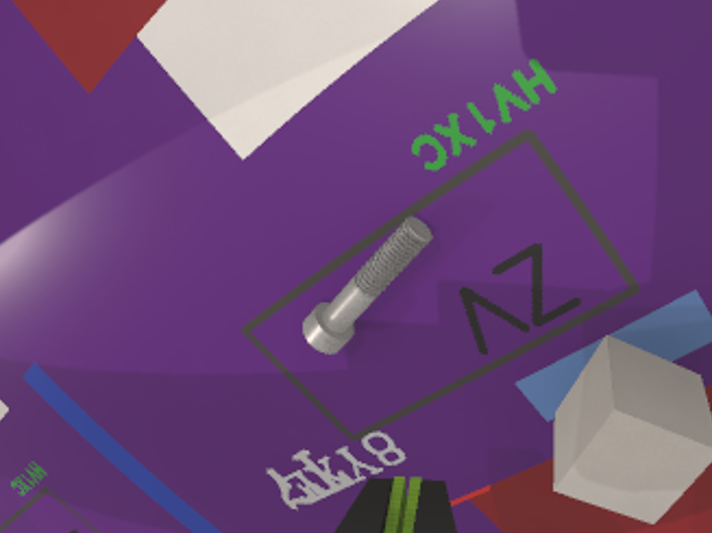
measured depth of the bolt near (375, 275):
158 millimetres.
range to pixel (11, 20):
160 millimetres.
depth to the cube near (632, 431):
136 millimetres.
true distance pixel (194, 133) to pixel (221, 346):
66 millimetres.
camera-to-pixel (221, 346) distance:
195 millimetres.
distance the cube near (632, 431) to the bolt near (375, 275):
71 millimetres.
pixel (508, 455) distance from lens:
188 millimetres.
depth at pixel (194, 133):
163 millimetres.
